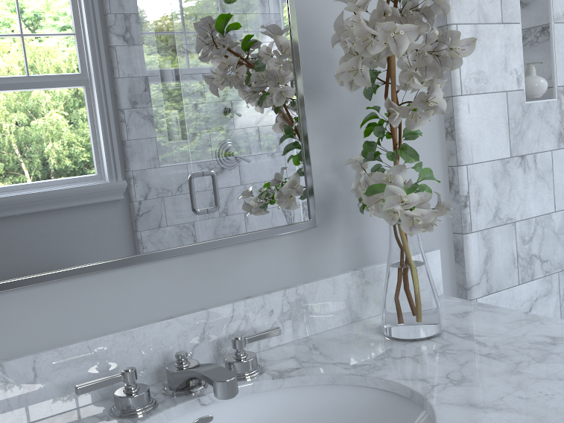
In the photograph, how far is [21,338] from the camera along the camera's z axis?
107cm

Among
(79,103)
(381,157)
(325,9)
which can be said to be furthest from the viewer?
(381,157)

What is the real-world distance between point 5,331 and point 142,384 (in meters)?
0.24

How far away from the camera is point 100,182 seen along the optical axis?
110cm

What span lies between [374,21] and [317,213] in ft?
1.46

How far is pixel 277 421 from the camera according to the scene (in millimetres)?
1144

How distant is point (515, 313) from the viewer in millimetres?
1367

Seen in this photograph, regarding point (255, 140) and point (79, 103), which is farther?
point (255, 140)

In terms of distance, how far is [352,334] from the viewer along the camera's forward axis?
52.7 inches

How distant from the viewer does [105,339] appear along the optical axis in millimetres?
1128

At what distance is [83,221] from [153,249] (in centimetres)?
13

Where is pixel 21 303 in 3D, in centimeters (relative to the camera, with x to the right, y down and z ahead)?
(-42, 15, 107)

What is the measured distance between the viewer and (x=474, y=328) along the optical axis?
1.30 metres

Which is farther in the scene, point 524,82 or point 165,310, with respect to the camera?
point 524,82

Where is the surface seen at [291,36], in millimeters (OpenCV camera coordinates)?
(19, -342, 1290)

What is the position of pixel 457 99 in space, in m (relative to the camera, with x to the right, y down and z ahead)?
(0.40, -0.26, 1.53)

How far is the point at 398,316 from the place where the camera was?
4.15ft

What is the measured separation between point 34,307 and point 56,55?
1.35 feet

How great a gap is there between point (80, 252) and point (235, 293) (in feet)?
1.05

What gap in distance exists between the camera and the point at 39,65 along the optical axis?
3.43ft

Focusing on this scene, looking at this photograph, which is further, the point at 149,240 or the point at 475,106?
the point at 475,106

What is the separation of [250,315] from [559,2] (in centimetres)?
397

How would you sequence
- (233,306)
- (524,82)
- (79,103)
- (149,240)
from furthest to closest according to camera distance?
(524,82)
(233,306)
(149,240)
(79,103)
